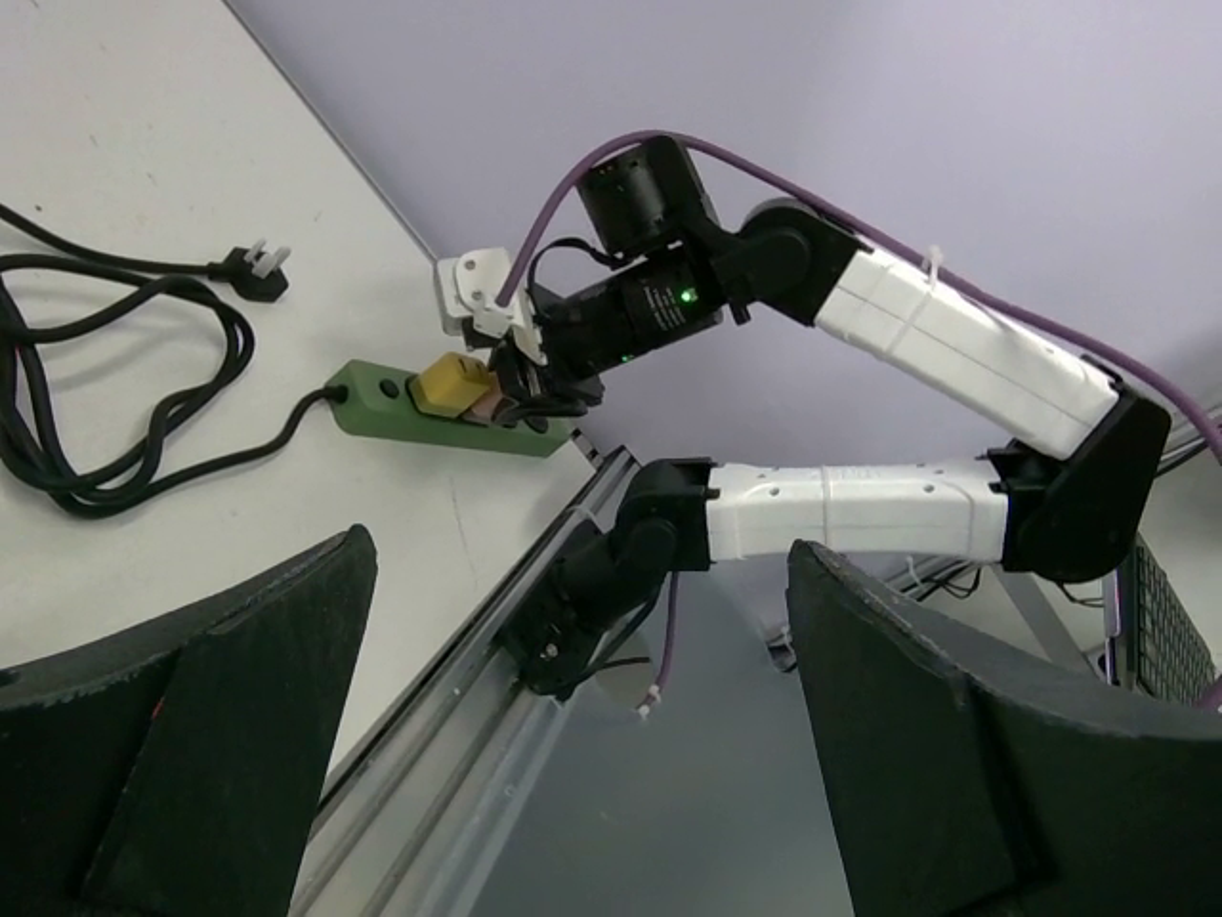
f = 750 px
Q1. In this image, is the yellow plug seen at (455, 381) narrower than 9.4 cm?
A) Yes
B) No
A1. A)

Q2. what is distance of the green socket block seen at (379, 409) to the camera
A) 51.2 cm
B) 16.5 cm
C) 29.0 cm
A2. A)

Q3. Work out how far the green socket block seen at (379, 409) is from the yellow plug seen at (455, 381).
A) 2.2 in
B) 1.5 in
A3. A)

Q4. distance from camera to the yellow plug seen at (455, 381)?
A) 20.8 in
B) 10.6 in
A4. A)

